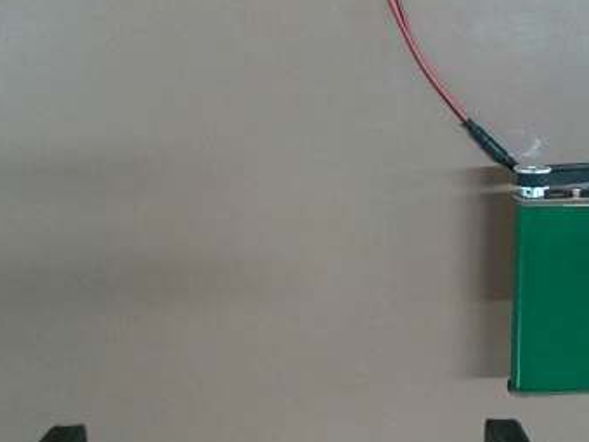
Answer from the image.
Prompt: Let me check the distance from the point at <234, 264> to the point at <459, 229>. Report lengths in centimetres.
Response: Approx. 19 cm.

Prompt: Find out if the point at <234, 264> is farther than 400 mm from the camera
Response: Yes.

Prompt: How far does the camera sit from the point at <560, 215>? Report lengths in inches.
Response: Approx. 19 in.

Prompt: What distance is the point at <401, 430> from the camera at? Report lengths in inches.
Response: Approx. 24 in.

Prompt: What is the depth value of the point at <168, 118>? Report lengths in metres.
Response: Approx. 0.54 m.

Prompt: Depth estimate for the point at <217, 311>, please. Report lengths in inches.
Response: Approx. 23 in.

